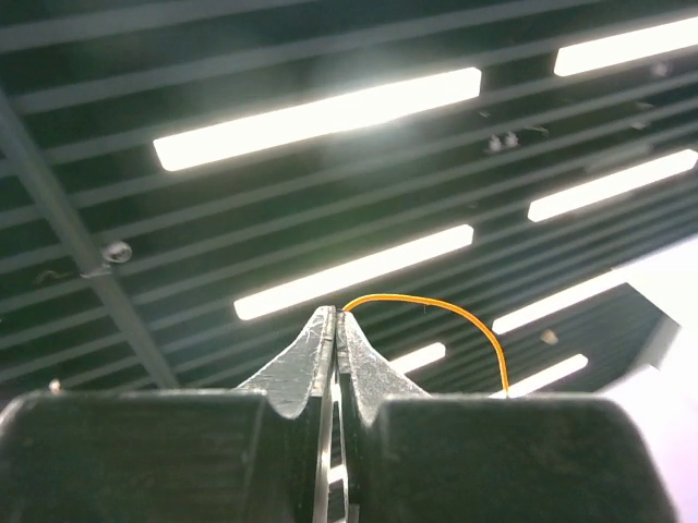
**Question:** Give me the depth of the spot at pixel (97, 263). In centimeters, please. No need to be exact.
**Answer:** Approximately 143 cm.

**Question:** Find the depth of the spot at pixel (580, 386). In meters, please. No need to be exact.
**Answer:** Close to 3.60 m.

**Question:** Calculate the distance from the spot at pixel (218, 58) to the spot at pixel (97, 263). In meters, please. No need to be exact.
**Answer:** That's roughly 0.78 m.

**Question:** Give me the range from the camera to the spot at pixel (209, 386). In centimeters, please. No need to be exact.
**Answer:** About 200 cm.

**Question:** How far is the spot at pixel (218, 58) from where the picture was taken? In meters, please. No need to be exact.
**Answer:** Close to 1.20 m.

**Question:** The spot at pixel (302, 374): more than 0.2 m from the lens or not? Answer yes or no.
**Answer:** no

